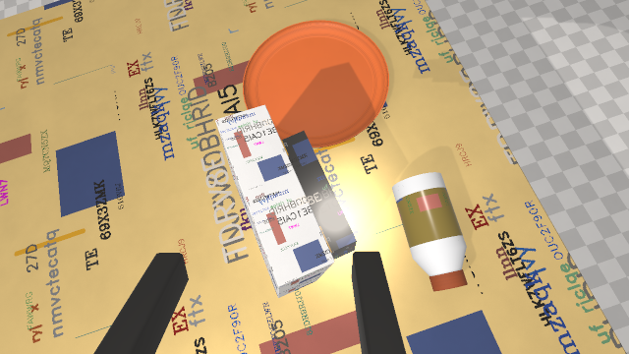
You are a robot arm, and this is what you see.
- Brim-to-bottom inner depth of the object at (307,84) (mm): 9
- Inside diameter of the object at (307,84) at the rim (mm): 169
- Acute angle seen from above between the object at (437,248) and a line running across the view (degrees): 78
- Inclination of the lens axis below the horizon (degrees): 71
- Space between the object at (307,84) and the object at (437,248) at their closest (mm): 72
